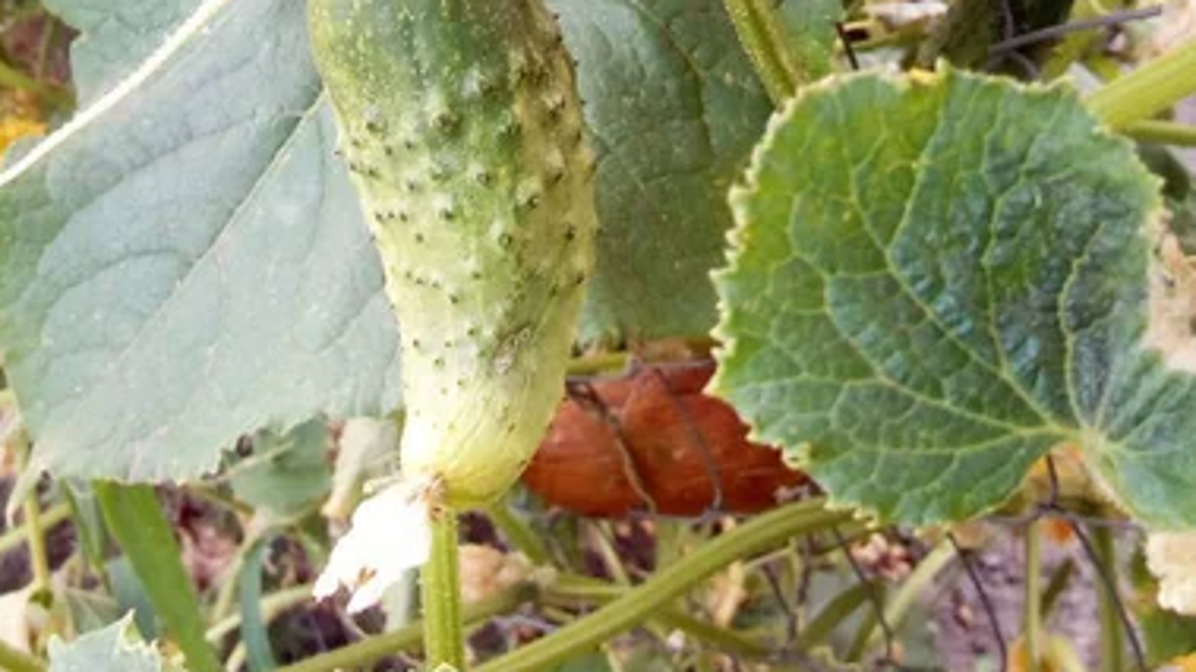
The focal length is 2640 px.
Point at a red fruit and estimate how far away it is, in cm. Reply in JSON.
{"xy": [654, 449], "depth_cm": 54.4}
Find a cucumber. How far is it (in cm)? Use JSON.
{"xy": [455, 175], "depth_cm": 38.6}
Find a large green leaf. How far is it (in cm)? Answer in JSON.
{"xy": [241, 130], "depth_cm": 47.3}
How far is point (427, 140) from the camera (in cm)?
38.8
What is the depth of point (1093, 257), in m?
0.346
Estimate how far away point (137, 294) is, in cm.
46.7
